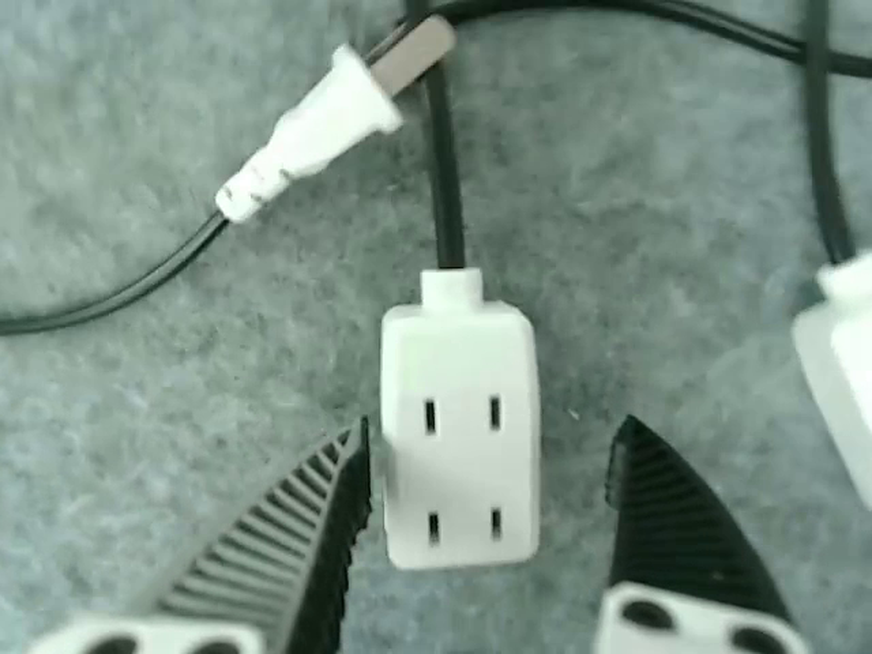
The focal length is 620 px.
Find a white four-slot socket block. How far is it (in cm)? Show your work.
Position in the image: (457, 423)
Opposite edges: (455, 270), (465, 564)
Size in the image = sqrt((465 - 455)^2 + (564 - 270)^2) = 294 px
Actual size ≈ 6.0 cm
Depth = focal length * actual size / size in the image = 620 * 6.0 / 294 = 12.7 cm
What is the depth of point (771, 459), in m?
0.15
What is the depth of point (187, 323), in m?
0.14
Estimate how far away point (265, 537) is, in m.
0.09
